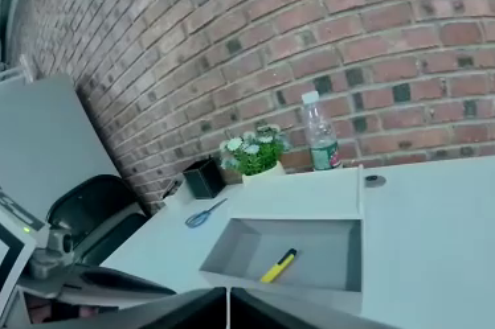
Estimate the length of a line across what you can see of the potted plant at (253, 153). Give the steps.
Real span ≈ 19.6 cm
Edge pixels: (221, 160), (289, 146)
Span in pixels = √((289 - 221)² + (160 - 146)²) = 69 px
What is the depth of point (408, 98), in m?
0.346
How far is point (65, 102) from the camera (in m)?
0.717
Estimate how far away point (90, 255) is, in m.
0.731
